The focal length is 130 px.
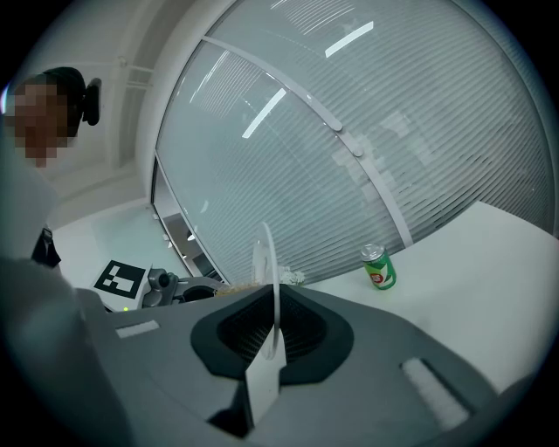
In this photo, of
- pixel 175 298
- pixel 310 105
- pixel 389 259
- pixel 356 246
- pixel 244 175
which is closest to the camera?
pixel 175 298

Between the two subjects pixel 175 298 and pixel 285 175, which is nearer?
pixel 175 298

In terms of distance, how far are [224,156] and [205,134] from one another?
0.203 metres

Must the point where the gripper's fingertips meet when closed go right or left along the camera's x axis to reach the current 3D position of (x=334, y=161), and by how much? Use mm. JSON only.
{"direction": "right", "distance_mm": 188}

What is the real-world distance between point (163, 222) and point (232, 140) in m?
1.761

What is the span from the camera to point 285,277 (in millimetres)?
415

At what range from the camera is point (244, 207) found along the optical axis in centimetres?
61.7

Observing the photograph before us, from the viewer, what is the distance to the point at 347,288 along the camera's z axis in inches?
13.91

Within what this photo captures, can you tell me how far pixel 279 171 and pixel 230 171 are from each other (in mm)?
262

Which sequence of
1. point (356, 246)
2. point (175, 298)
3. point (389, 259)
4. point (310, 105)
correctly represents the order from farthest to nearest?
point (356, 246)
point (310, 105)
point (389, 259)
point (175, 298)

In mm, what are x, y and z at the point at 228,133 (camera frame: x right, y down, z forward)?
(-229, -404, 524)

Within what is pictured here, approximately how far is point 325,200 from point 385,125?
0.306m

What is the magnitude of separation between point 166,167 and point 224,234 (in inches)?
34.73

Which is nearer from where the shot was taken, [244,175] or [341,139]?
[341,139]

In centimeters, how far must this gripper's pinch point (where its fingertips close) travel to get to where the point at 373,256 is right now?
25.8

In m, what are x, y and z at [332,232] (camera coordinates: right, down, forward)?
(0.200, 0.046, 0.461)

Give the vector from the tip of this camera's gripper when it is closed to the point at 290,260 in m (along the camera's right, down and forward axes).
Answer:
(0.065, 0.134, 0.482)

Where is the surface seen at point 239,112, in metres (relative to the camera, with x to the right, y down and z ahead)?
(-0.165, -0.469, 0.464)

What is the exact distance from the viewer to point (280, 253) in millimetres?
604

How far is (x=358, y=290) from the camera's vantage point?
316mm

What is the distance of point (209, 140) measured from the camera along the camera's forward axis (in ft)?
1.936

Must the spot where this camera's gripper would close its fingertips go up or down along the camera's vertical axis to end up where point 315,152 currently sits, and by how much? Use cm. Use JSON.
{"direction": "up", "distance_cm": 27.9}

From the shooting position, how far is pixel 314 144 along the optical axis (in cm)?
39.3

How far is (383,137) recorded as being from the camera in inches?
11.05

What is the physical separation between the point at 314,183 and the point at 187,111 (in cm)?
93.7

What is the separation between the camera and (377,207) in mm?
360
